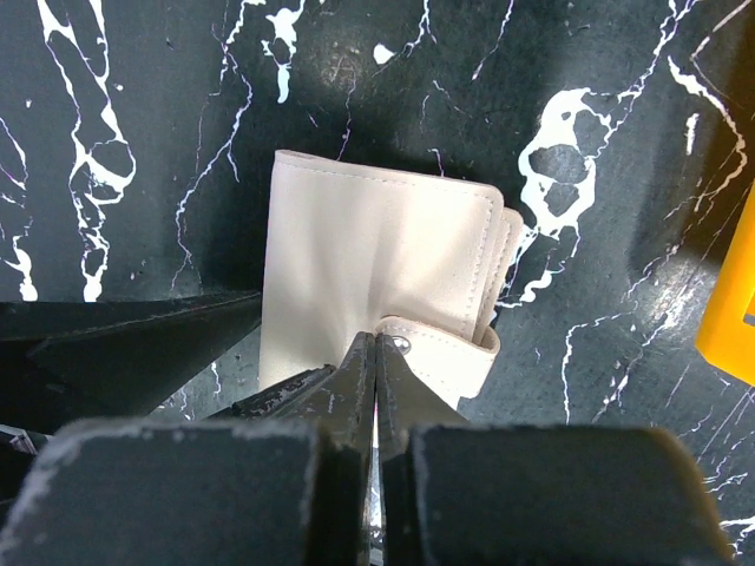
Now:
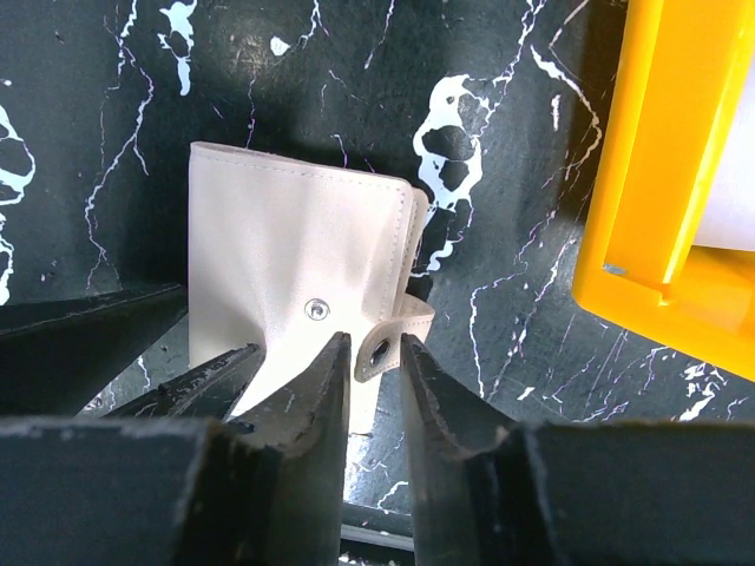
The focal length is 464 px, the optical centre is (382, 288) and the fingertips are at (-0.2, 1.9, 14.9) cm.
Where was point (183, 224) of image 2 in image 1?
[265, 232]
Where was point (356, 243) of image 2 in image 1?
[439, 255]
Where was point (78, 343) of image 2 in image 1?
[156, 347]
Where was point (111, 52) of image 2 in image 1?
[216, 59]
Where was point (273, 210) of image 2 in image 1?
[353, 219]
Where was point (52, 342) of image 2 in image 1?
[131, 344]
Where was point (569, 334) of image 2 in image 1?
[680, 387]
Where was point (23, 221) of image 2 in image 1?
[119, 220]
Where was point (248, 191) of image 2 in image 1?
[328, 199]
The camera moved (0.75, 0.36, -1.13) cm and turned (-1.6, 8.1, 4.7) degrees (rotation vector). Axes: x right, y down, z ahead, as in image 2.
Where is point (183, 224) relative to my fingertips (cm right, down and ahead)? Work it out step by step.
In image 1: (265, 232)
Lens distortion: small
Without the rotation = (265, 232) rotated by (1.6, -8.1, -4.7) degrees = (187, 229)
Shift in y = 229 − 224 = 5 px, too small to triangulate
Estimated depth ≈ 17.1 cm
Right of the camera = (x − centre x) × depth / focal length = (183 − 382) × 17.1 / 464 = -7.3 cm
Down from the camera = (y − centre y) × depth / focal length = (224 − 288) × 17.1 / 464 = -2.4 cm
Offset = (right, down, depth) − fingertips = (-7.3, -2.4, 17.1) − (-0.2, 1.9, 14.9) = (-7.1, -4.3, 2.2) cm
Between the fingers? no
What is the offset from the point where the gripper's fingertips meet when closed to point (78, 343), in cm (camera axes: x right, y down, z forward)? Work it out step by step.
In image 1: (156, 347)
Lens distortion: small
Without the rotation = (156, 347) rotated by (1.6, -8.1, -4.7) degrees = (75, 361)
Shift in y = 361 − 343 = 18 px
Pixels from centre = 361 − 288 = 73 px
Depth = (focal length × move down − pixels from centre × move ahead) / shift = (464 × 0.36 − 73 × (-1.13)) / 18 = (167.04 − (-82.49)) / 18 = 249.53 / 18 = 13.9 cm
Right of the camera = (x − centre x) × depth / focal length = (78 − 382) × 13.9 / 464 = -9.1 cm
Down from the camera = (y − centre y) × depth / focal length = (343 − 288) × 13.9 / 464 = 1.6 cm
Offset = (right, down, depth) − fingertips = (-9.1, 1.6, 13.9) − (-0.2, 1.9, 14.9) = (-8.9, -0.3, -1.0) cm
Between the fingers? no
